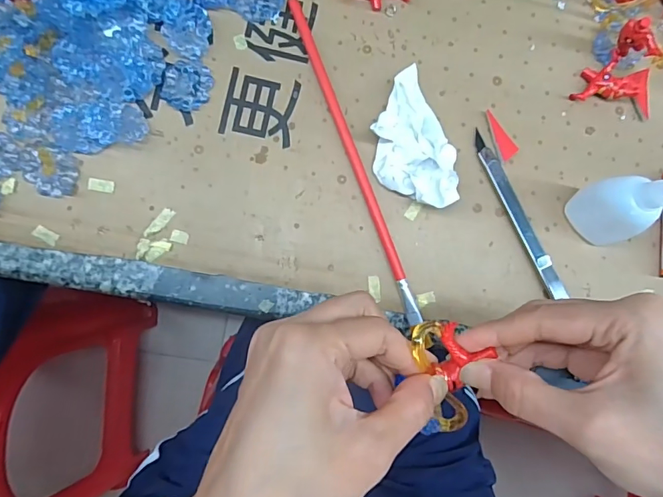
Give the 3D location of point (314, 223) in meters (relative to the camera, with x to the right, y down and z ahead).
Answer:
(-0.011, -0.017, 0.324)

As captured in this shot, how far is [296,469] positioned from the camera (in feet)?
0.55

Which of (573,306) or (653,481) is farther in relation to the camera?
(573,306)

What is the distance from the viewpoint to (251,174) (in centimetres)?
32.6

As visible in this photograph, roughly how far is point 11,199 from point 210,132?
0.433 ft

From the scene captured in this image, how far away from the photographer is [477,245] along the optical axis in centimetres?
32.7

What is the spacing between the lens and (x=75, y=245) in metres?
0.32

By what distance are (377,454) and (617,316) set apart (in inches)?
4.31

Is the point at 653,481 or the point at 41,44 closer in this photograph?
the point at 653,481

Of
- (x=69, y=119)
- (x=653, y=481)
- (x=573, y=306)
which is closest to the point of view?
(x=653, y=481)

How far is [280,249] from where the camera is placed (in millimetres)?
322

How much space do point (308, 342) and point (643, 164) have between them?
1.039ft

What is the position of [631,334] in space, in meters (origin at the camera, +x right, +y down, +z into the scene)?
(0.118, 0.034, 0.172)

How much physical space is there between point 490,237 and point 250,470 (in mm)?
232

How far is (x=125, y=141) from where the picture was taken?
0.32 metres

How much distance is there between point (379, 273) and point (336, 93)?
0.435ft

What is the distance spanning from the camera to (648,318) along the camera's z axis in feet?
0.56

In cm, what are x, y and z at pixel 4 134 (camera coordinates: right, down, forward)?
(-20.8, -7.3, 32.1)

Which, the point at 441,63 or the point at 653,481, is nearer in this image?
the point at 653,481

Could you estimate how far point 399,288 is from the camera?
12.61 inches

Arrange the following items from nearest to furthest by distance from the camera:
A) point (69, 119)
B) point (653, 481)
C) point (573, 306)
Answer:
point (653, 481)
point (573, 306)
point (69, 119)

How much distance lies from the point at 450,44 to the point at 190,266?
249 mm

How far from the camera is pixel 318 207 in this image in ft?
1.07
